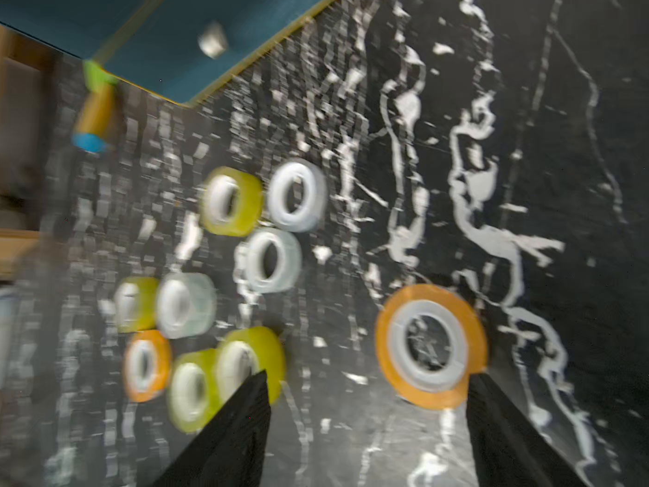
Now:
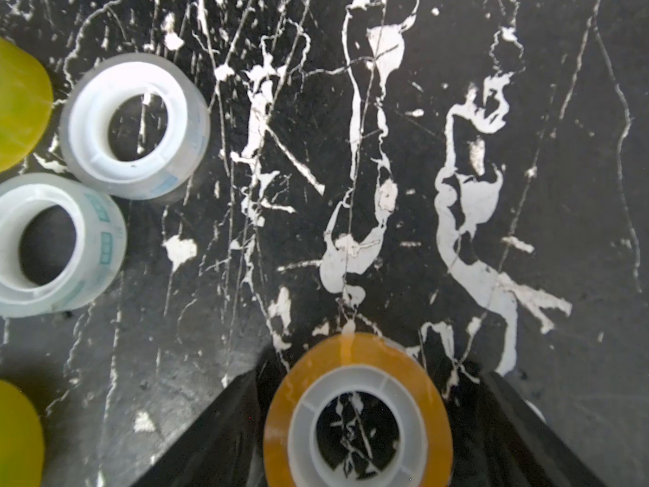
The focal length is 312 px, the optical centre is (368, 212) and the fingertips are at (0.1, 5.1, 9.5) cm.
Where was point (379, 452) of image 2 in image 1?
[439, 353]
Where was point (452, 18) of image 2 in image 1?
[446, 71]
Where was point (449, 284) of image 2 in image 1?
[467, 244]
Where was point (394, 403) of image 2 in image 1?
[444, 321]
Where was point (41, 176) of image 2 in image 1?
[263, 229]
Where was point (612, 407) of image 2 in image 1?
[609, 314]
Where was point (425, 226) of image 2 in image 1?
[445, 210]
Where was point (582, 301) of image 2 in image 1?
[571, 238]
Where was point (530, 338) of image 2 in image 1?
[531, 271]
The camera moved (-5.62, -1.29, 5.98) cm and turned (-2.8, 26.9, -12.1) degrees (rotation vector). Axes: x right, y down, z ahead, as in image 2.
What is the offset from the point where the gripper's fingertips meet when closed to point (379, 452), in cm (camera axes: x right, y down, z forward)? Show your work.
Match in image 1: (439, 353)
Lens distortion: small
Corrected for the turn = (439, 353) rotated by (2.8, -26.9, 12.1) degrees = (261, 334)
Disparity in x = 261 − 379 = -118 px
Pixels from centre = 261 − 368 = -107 px
Depth = (focal length × move right − pixels from centre × move ahead) ÷ disparity = (312 × (-5.62) − (-107) × 5.98) ÷ (-118) = (-1753.44 − (-639.86)) ÷ (-118) = -1113.58 ÷ (-118) = 9.4 cm
Right of the camera ≈ 0.3 cm
Down from the camera ≈ 6.8 cm
Offset = (right, down, depth) − fingertips = (0.3, 6.8, 9.4) − (0.1, 5.1, 9.5) = (0.2, 1.7, -0.1) cm
Between the fingers? maybe
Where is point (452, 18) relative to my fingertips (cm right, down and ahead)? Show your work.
Match in image 1: (446, 71)
Lens distortion: small
Corrected for the turn = (446, 71) rotated by (2.8, -26.9, 12.1) degrees = (328, 60)
Disparity in x = 328 − 452 = -124 px
Pixels from centre = 328 − 368 = -40 px
Depth = (focal length × move right − pixels from centre × move ahead) ÷ disparity = (312 × (-5.62) − (-40) × 5.98) ÷ (-124) = (-1753.44 − (-239.2)) ÷ (-124) = -1514.24 ÷ (-124) = 12.2 cm
Right of the camera ≈ 3.3 cm
Down from the camera ≈ -7.1 cm
Offset = (right, down, depth) − fingertips = (3.3, -7.1, 12.2) − (0.1, 5.1, 9.5) = (3.2, -12.2, 2.7) cm
Between the fingers? no
